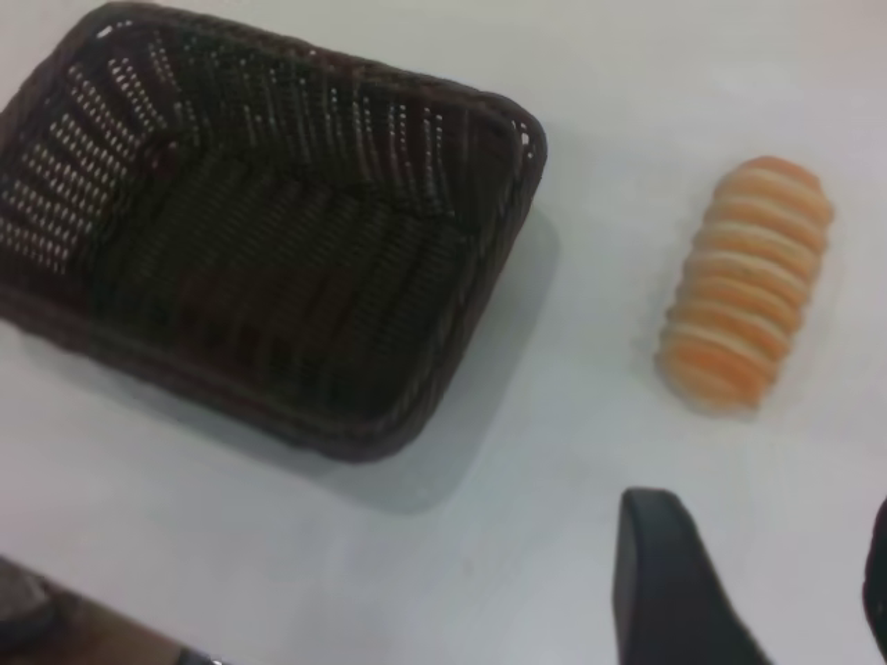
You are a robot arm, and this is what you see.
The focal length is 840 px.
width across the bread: 6 cm
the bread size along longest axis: 14 cm
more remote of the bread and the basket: the basket
